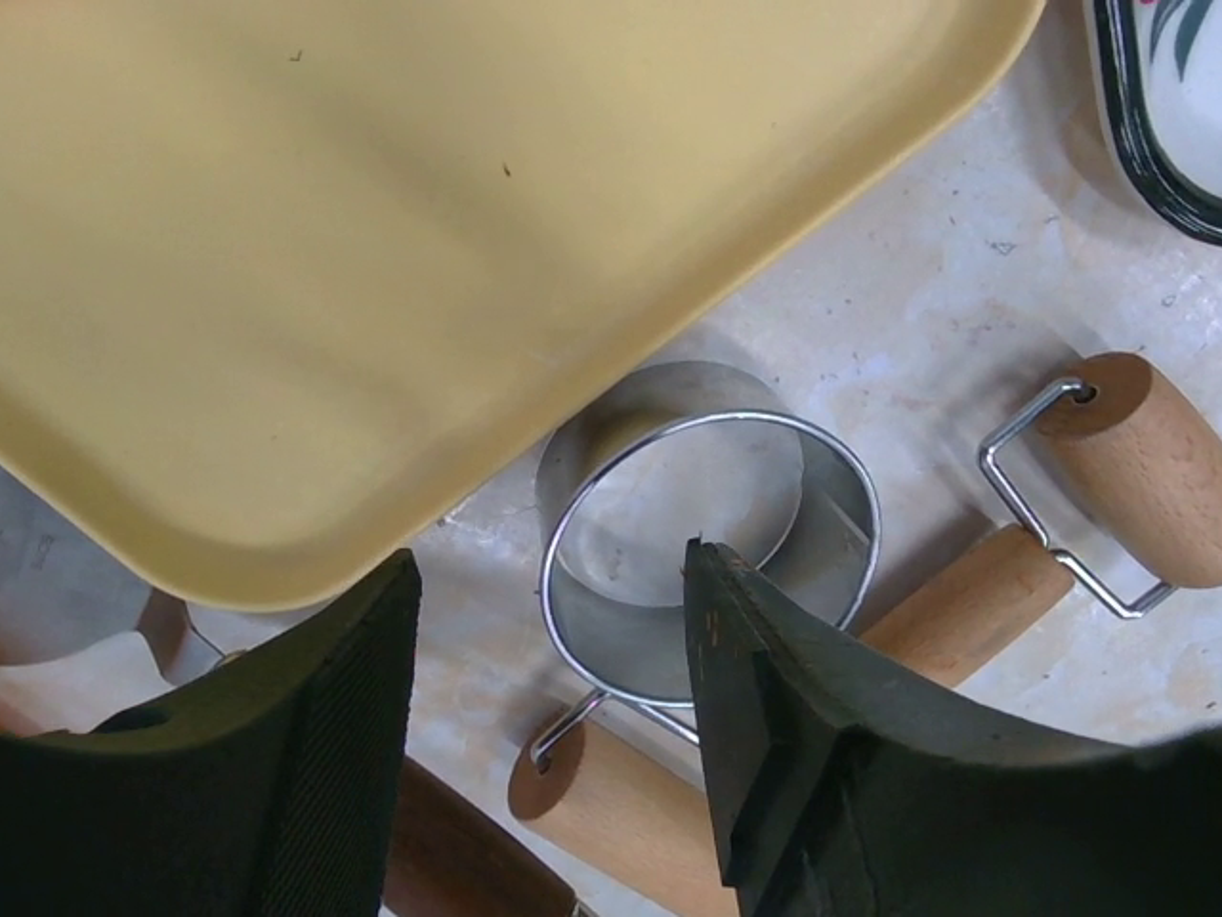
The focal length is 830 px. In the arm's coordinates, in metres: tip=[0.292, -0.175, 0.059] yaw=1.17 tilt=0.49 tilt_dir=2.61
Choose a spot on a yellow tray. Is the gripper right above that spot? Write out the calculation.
Yellow tray: pixel (254, 247)
Where the gripper would land: (559, 541)
Gap right in the image ≈ -0.059 m
Gap up in the image ≈ 0.051 m
Image right, in the arm's axes = (cos(yaw), sin(yaw)) = (cos(1.17), sin(1.17)) = (0.390, 0.921)
Image up, in the arm's axes = (-sin(yaw), cos(yaw)) = (-0.921, 0.390)
Move = gap right * image right + gap up * image up = -0.059 * (0.390, 0.921) + 0.051 * (-0.921, 0.390) = (-0.070, -0.034) m
Goal = tip + move = (0.292, -0.175) + (-0.070, -0.034) = (0.222, -0.209) m
Length of the move = sqrt((-0.070)^2 + (-0.034)^2) = 0.078 m
Lined up (within 0.02 m)? 0.078 >= 0.02, so no
